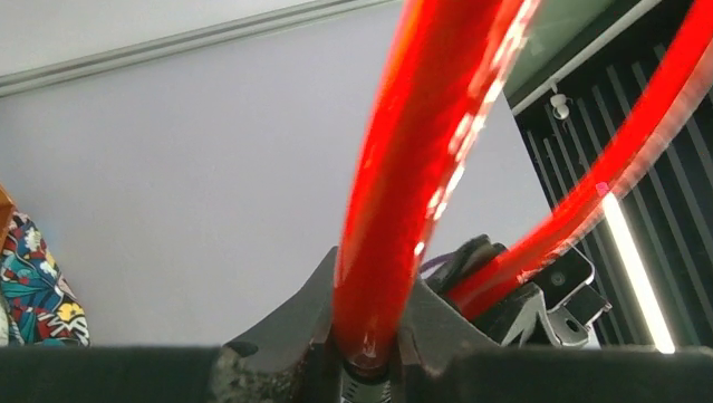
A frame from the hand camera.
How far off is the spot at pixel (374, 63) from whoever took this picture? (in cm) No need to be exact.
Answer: 98
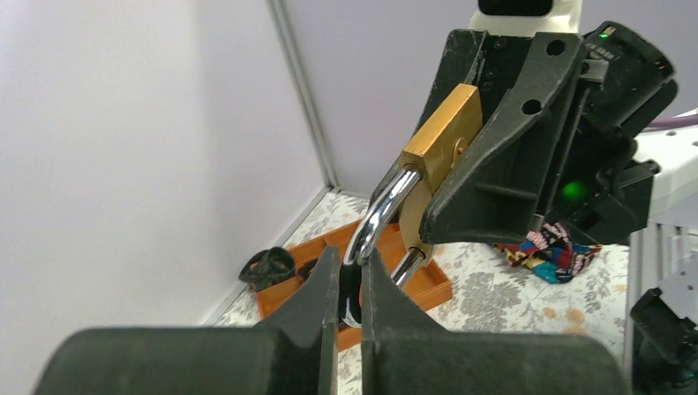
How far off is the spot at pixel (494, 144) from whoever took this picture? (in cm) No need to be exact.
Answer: 16
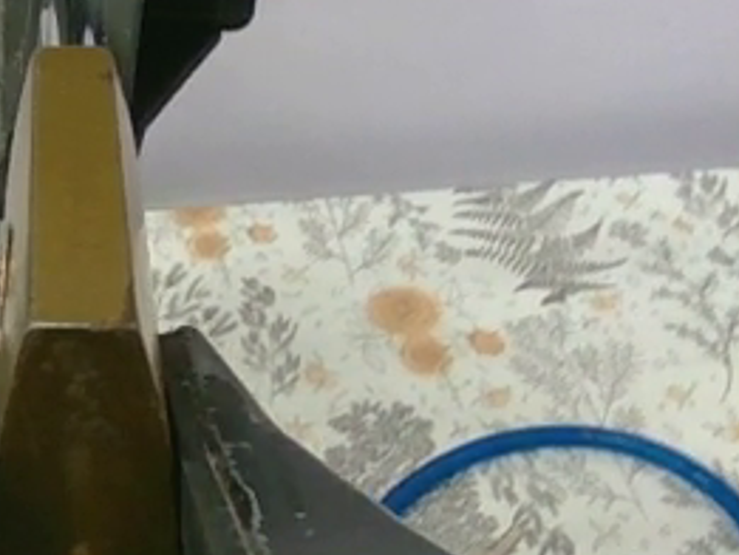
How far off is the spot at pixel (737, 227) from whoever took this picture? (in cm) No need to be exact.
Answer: 87
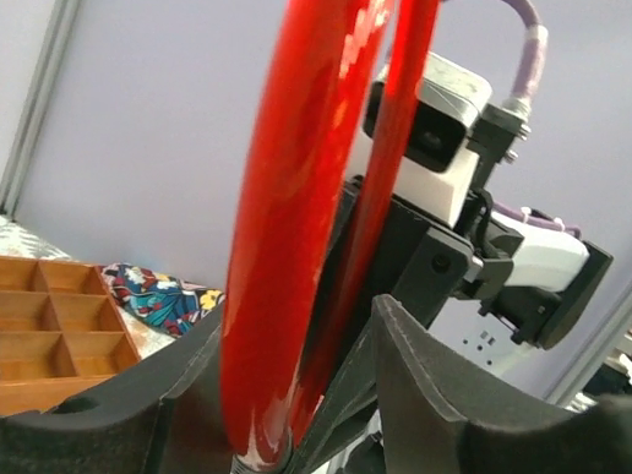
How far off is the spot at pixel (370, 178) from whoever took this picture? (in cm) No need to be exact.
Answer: 21
